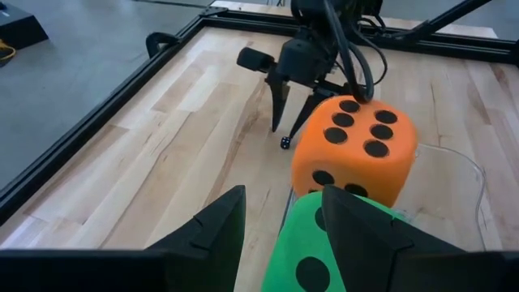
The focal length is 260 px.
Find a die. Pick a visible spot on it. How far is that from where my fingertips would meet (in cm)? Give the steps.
Where the fingertips would meet: pixel (286, 194), depth ~ 11.0 cm
Die: pixel (353, 154), depth ~ 17.8 cm
Forward = object depth - fingertip depth = 17.8 - 11.0 = 6.8 cm
Right of the fingertips ~ 5.2 cm
Down from the fingertips ~ -1.5 cm
Straight-line distance = sqrt(forward**2 + right**2 + down**2) = sqrt(6.8**2 + 5.2**2 + (-1.5)**2) = 8.7 cm
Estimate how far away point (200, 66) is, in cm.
56.1
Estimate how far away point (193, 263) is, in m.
0.05
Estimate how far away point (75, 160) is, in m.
0.39
